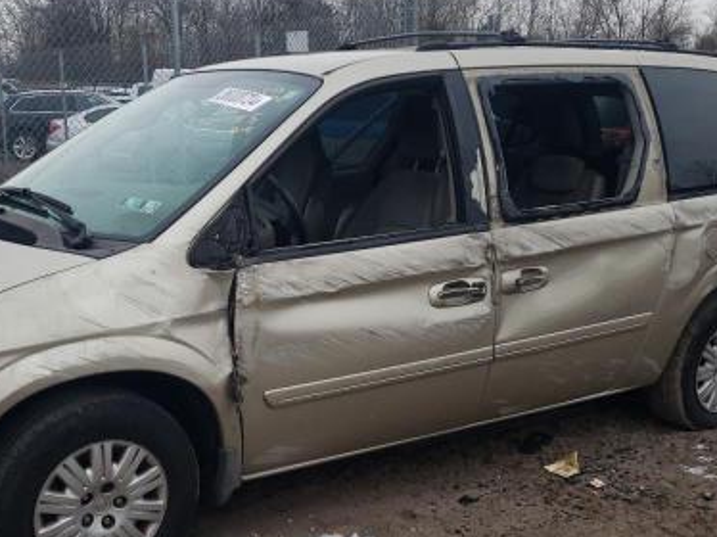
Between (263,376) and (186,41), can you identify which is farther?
(186,41)

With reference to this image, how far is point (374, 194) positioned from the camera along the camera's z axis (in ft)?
14.0

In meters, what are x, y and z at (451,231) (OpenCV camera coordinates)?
(0.36, -0.14, 3.89)

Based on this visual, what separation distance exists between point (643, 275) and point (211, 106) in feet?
6.63

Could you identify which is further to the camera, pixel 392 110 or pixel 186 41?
pixel 186 41

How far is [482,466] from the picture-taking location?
4.48 m

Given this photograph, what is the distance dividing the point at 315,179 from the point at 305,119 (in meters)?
0.56

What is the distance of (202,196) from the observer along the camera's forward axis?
11.1ft

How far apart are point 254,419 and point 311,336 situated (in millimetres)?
358

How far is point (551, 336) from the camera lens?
4.19 meters

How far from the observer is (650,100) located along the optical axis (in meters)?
4.63

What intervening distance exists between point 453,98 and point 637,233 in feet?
3.48

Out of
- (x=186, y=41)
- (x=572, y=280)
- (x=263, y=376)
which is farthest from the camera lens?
(x=186, y=41)

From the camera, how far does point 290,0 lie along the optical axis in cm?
1597

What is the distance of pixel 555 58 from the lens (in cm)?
441

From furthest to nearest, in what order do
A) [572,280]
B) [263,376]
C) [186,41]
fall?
[186,41], [572,280], [263,376]

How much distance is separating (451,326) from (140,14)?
11092 mm

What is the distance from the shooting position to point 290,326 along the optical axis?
11.3ft

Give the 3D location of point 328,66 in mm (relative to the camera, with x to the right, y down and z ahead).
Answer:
(-120, -784, 3900)

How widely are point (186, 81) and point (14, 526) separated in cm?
219

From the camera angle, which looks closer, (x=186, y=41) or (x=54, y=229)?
(x=54, y=229)

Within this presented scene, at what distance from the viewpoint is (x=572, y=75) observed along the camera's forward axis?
14.6 ft

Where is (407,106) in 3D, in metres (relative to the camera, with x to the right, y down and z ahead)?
(0.20, -0.68, 4.24)
